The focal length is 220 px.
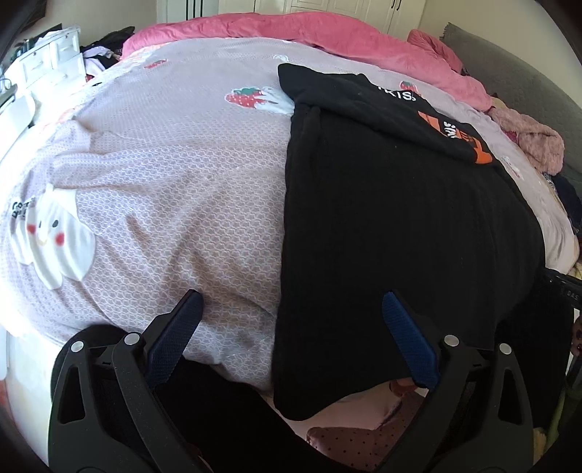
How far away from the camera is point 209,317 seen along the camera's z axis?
0.107m

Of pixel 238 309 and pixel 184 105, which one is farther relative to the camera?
pixel 184 105

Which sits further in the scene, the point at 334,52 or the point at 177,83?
the point at 334,52

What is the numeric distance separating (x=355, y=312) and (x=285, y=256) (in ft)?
0.157

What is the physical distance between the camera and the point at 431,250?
13.2cm

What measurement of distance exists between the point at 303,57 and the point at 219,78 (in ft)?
0.815

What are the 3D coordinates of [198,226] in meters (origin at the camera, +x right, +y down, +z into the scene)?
(-0.054, -0.003, 0.124)

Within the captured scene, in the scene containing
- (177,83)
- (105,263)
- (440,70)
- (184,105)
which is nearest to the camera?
(105,263)

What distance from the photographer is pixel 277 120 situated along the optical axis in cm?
20.4

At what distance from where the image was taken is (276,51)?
1.300 ft

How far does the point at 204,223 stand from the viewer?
0.125 metres

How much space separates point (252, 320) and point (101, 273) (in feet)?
0.331

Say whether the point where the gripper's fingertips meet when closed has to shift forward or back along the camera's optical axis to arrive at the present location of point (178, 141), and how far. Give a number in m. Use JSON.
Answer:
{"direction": "forward", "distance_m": 0.035}

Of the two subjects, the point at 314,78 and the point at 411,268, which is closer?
the point at 411,268

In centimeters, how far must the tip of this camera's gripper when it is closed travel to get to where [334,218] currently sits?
5.0

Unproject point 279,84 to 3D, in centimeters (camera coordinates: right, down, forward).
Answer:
(-1.7, -22.1, 28.4)

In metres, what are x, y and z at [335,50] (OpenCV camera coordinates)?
(0.127, -0.510, 0.467)

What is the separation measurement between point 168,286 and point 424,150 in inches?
11.13

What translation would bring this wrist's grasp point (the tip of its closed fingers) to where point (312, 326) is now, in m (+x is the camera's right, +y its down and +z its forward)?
(0.011, 0.013, -0.025)

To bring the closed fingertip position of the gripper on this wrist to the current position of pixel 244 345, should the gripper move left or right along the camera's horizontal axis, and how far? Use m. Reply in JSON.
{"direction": "left", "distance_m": 0.024}

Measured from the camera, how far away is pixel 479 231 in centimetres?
15.1

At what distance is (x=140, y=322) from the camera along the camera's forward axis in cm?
9.8

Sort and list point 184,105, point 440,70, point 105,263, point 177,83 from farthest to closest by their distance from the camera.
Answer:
point 440,70 → point 177,83 → point 184,105 → point 105,263

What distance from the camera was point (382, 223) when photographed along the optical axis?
0.446 feet

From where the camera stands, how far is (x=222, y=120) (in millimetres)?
192

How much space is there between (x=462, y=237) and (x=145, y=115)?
0.347 m

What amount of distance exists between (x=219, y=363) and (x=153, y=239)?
8.1 centimetres
